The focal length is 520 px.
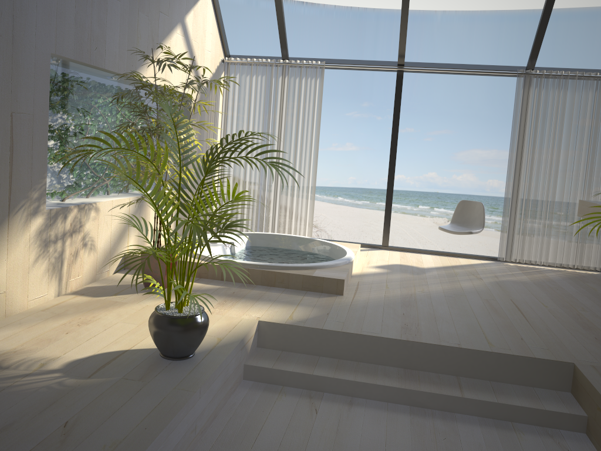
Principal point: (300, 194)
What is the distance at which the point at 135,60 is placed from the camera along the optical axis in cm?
418

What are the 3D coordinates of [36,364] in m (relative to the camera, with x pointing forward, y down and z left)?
(2.41, 0.79, 1.22)

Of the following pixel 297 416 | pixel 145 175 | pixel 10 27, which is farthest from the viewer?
pixel 10 27

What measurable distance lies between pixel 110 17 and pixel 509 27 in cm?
1388

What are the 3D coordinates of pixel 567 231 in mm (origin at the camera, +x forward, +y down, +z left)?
(5601, 396, -2876)

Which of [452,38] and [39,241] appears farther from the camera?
[452,38]

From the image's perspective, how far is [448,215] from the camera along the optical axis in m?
15.8

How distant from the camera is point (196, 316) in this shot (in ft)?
8.39

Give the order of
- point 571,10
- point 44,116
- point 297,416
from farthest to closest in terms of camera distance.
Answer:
point 571,10
point 44,116
point 297,416

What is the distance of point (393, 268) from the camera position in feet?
16.6

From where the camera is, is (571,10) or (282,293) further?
(571,10)

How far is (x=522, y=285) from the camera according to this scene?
474 centimetres

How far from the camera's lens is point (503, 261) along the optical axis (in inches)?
228

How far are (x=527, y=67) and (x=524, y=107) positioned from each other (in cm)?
44

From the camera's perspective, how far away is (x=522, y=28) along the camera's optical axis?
14853 mm

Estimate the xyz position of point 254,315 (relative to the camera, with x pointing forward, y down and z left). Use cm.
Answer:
(334, 78, 30)

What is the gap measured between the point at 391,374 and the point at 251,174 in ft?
11.8

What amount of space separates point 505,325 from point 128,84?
3359mm

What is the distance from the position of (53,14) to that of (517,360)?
3430 mm

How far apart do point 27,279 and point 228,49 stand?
3.86 meters

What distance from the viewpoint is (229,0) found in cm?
1489

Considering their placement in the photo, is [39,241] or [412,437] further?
[39,241]

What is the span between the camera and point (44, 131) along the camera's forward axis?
10.5 feet
